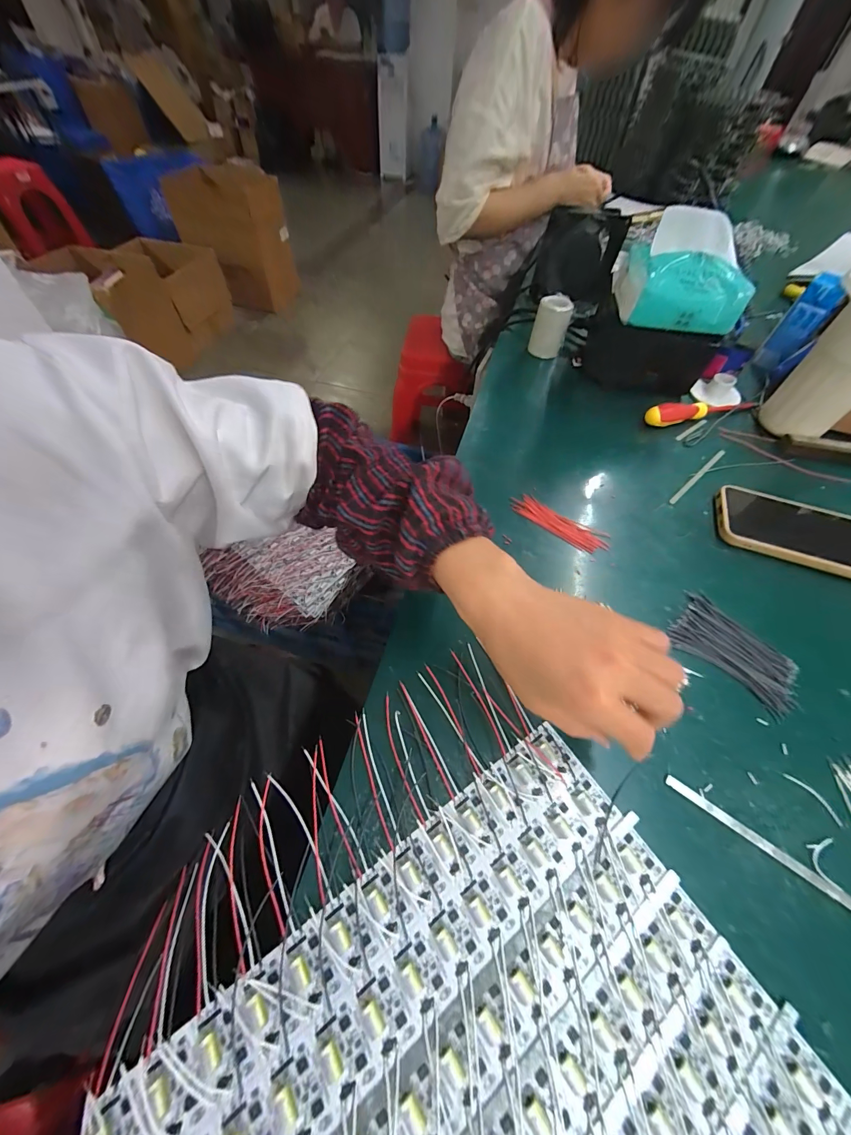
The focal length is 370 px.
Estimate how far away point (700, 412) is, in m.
0.471
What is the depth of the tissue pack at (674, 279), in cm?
40.8
